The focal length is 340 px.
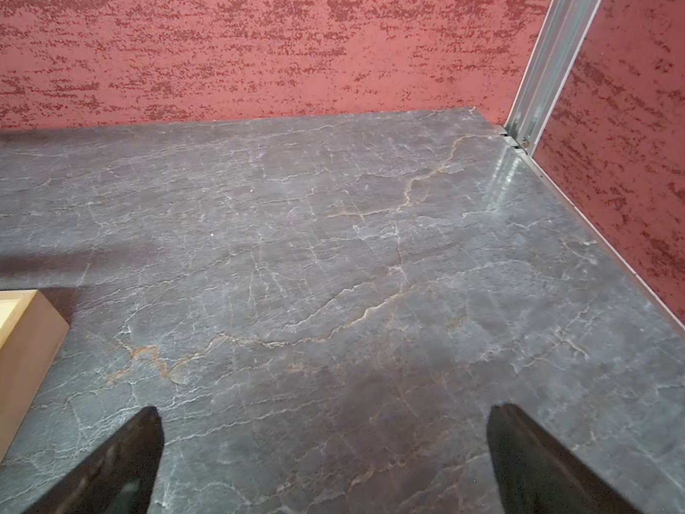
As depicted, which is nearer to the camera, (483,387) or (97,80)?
(483,387)

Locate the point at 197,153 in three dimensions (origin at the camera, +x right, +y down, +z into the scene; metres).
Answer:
(-0.161, -0.107, 0.357)

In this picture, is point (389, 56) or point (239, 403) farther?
point (389, 56)

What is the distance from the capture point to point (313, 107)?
42.3 cm

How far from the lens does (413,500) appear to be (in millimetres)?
172

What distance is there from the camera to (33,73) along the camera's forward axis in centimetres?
35.0

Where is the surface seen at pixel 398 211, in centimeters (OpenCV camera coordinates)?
(5.1, -4.0, 31.1)

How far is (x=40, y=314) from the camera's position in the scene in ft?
0.634

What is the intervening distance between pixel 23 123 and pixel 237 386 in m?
0.444

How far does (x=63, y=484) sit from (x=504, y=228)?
312 mm

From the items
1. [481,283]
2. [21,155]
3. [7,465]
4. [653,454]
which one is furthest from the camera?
[21,155]

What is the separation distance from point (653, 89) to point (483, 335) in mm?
274

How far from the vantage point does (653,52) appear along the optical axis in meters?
0.302

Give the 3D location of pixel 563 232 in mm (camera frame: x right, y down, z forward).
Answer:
(190, -21, 300)

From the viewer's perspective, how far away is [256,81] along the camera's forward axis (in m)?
0.391

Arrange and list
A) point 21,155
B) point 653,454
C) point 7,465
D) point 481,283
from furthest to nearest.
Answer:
point 21,155 > point 481,283 > point 653,454 > point 7,465

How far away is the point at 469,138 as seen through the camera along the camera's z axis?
0.398m

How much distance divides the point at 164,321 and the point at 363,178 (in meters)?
0.217

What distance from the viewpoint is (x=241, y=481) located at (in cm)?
17.2

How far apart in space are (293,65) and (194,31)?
0.112 meters

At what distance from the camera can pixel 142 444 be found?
0.086 m

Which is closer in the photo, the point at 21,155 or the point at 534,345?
the point at 534,345

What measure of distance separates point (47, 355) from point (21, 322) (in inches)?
1.12
